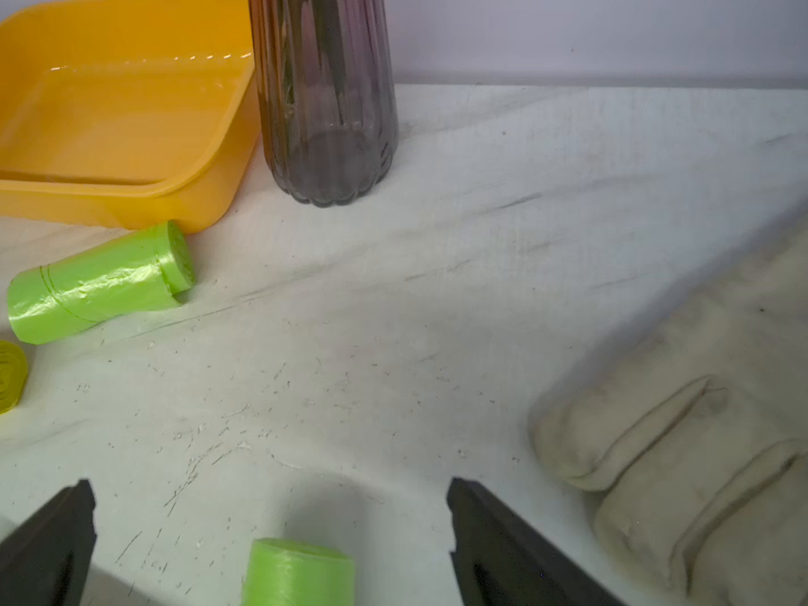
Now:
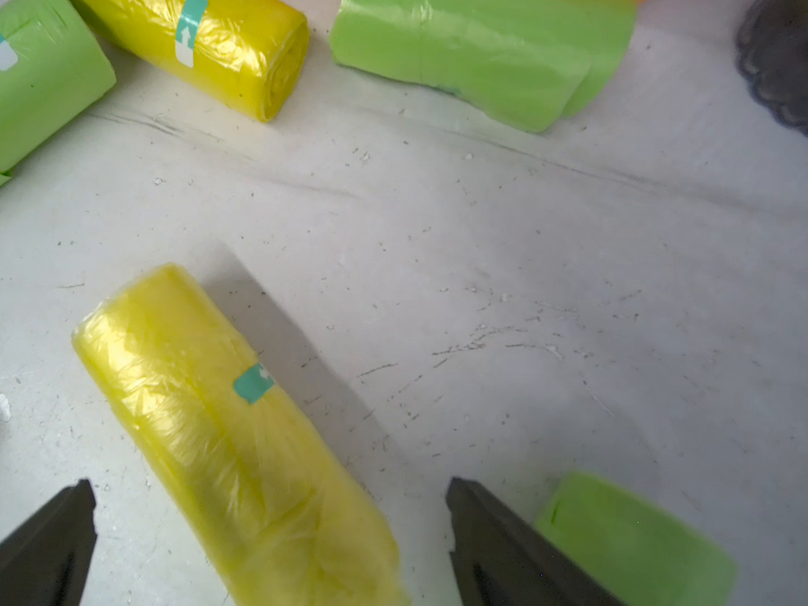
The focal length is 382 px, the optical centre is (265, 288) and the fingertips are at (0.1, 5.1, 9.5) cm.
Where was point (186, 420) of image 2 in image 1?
out of view
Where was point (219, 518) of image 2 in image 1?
out of view
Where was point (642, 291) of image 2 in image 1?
[286, 363]
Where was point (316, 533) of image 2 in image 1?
out of view
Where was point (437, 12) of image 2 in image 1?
[61, 294]
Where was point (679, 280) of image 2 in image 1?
[306, 339]
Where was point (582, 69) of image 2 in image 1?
[156, 272]
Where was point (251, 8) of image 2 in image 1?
out of view
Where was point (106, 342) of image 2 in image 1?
out of view
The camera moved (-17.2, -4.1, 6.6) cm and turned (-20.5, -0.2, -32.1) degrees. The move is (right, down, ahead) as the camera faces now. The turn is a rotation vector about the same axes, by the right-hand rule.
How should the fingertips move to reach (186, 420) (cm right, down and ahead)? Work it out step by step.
Match in image 1: out of view, so can't triangulate
Estimated depth ≈ 13.2 cm
Right of the camera ≈ -2.8 cm
Down from the camera ≈ 4.2 cm
Offset = (right, down, depth) - fingertips = (-2.8, 4.2, 13.2) - (0.1, 5.1, 9.5) = (-2.9, -0.9, 3.7) cm
Between the fingers? no
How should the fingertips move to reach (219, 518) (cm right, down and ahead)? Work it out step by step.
Match in image 1: out of view, so can't triangulate
Estimated depth ≈ 12.6 cm
Right of the camera ≈ -1.5 cm
Down from the camera ≈ 7.1 cm
Offset = (right, down, depth) - fingertips = (-1.5, 7.1, 12.6) - (0.1, 5.1, 9.5) = (-1.6, 2.0, 3.1) cm
Between the fingers? no
